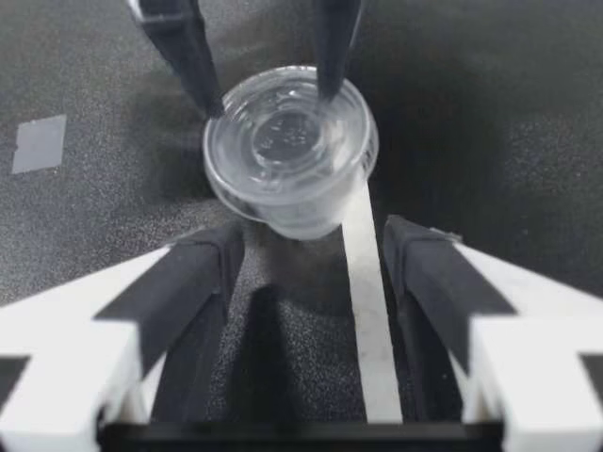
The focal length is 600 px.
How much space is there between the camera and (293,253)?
173 mm

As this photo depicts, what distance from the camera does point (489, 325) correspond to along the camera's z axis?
6.8 cm

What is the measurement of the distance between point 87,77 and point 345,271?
4.78 inches

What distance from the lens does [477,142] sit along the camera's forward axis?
0.178 m

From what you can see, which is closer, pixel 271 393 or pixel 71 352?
pixel 71 352

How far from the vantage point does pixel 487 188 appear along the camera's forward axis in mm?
172

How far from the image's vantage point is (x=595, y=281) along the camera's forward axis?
156 mm

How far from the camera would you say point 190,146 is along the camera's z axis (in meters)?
0.195

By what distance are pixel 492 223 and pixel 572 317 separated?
0.327 ft

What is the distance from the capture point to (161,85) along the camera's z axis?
0.208m

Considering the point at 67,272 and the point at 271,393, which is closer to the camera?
the point at 271,393

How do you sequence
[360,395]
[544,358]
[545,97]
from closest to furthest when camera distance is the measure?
[544,358], [360,395], [545,97]

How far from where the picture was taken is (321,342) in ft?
0.528

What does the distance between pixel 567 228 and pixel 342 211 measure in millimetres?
61

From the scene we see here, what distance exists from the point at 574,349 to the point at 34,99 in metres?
0.206

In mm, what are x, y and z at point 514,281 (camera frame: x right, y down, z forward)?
(30, 6, 82)

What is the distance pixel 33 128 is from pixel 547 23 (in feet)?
0.581

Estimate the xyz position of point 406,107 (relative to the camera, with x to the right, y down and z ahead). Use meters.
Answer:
(0.034, -0.040, 0.188)

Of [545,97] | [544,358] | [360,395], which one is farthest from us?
[545,97]

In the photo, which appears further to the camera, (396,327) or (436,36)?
(436,36)

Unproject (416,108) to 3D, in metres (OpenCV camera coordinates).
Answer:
(0.037, -0.039, 0.187)

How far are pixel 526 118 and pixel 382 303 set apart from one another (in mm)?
72

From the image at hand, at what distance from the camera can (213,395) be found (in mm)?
160
